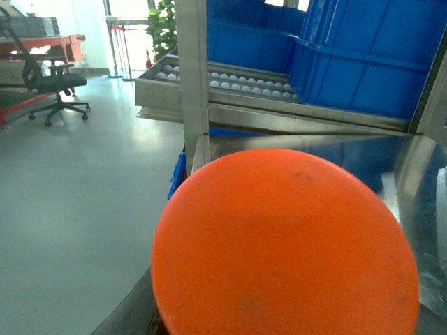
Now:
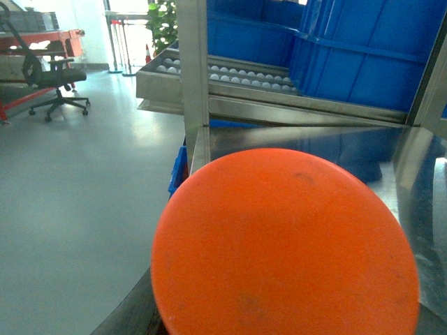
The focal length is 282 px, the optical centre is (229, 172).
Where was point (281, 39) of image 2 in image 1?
[281, 46]
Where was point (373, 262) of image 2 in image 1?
on the gripper
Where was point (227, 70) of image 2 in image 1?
[227, 76]
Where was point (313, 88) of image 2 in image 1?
[314, 96]
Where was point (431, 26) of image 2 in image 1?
[433, 34]
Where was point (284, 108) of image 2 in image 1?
[285, 116]
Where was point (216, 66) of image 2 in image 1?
[216, 73]
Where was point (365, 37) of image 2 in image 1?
[367, 45]
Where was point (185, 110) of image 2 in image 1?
[184, 118]
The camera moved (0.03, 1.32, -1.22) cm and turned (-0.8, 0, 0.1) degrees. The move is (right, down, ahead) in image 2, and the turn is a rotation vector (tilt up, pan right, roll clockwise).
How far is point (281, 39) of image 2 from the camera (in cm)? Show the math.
Match in image 1: (281, 46)
Lens distortion: small
With the camera's turn undone = (281, 46) rotated by (0.8, 0, -0.1) degrees = (281, 41)
Disparity in y = 41 - 39 = 2 px, too small to triangulate
Depth ~ 117.6 cm
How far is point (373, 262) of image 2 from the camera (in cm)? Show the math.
Match in image 1: it moves with the camera, so can't triangulate
Depth ~ 6.2 cm
